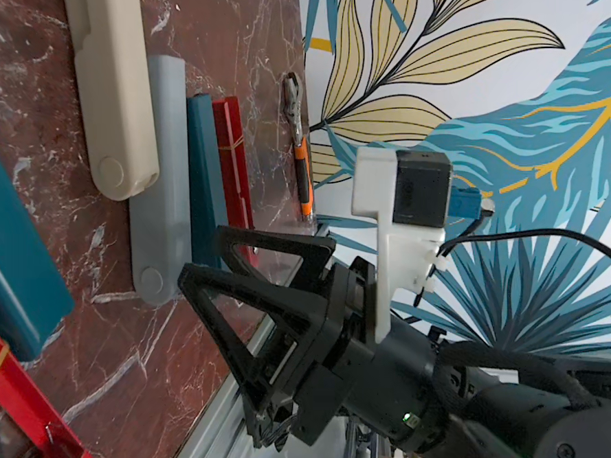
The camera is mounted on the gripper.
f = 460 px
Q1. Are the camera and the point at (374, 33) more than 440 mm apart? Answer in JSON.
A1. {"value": true}

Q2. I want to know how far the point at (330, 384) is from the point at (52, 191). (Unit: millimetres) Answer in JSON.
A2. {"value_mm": 165}

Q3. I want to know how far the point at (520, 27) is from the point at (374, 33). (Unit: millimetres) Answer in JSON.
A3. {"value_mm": 190}

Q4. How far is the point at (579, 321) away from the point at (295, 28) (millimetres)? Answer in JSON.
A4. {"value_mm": 583}

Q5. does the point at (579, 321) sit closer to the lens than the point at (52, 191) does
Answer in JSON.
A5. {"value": false}

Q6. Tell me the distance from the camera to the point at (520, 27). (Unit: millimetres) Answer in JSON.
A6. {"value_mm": 668}

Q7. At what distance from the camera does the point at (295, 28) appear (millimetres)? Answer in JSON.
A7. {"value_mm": 636}

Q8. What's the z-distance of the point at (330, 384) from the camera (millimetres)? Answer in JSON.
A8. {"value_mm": 240}

